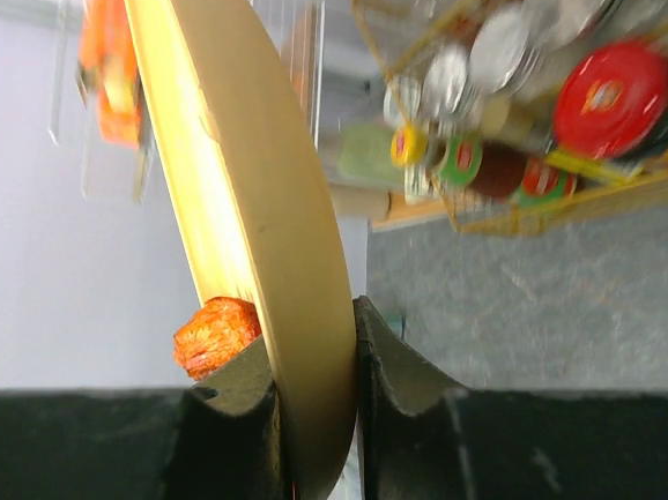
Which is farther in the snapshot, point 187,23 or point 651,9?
point 651,9

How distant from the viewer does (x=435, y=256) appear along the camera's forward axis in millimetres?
671

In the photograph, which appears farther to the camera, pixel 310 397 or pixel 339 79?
pixel 339 79

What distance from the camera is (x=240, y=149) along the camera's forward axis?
0.08 m

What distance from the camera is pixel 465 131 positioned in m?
0.36

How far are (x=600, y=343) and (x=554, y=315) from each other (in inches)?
2.26

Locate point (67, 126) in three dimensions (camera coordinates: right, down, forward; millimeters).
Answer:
(-427, -198, 719)

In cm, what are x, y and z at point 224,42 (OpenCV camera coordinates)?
(-1.9, -3.7, 8.0)

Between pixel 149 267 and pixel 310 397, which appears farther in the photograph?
pixel 149 267

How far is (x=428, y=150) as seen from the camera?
1.121ft

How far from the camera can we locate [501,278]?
550 mm

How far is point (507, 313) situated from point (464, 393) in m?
0.54

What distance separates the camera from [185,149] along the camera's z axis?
226 mm

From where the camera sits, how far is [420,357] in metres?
0.09

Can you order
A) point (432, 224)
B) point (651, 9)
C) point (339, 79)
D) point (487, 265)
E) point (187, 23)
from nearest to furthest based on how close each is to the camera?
point (187, 23) → point (651, 9) → point (487, 265) → point (432, 224) → point (339, 79)

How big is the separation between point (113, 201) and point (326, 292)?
29.62 inches

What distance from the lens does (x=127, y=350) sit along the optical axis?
2.425 ft

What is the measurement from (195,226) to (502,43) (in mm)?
245

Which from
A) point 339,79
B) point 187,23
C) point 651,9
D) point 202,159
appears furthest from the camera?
point 339,79

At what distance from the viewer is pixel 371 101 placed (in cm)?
88.5

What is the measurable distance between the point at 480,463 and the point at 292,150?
0.06 meters

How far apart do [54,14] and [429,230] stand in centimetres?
69.2

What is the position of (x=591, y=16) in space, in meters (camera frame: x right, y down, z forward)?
(0.143, -0.130, 0.249)
